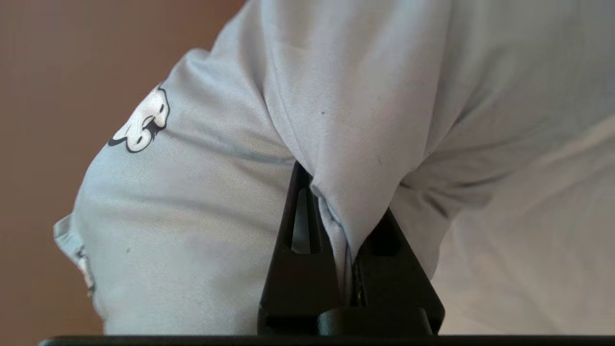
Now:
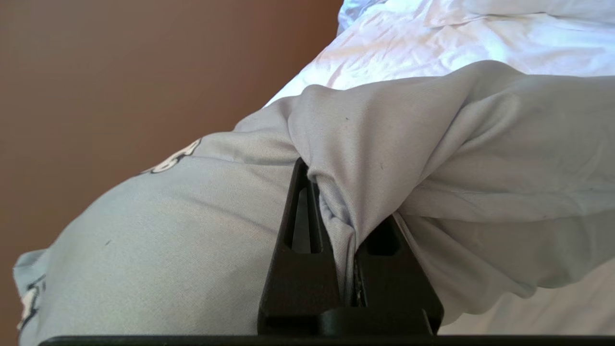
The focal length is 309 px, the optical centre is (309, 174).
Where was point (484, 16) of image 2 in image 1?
out of view
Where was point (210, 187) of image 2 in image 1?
moved
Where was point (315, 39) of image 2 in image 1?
out of view
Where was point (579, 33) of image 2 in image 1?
out of view
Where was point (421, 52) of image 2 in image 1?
out of view
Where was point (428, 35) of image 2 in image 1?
out of view
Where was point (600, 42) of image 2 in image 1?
out of view
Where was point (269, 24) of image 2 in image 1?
out of view
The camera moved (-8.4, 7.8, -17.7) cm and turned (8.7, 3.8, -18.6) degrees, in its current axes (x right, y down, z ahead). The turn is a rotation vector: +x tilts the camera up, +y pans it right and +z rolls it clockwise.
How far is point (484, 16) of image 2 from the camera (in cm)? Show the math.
In image 1: out of view, so can't triangulate
Depth ≈ 78.0 cm
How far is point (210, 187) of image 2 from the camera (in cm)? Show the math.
In image 1: it moved, so can't triangulate
Depth ≈ 14.2 cm
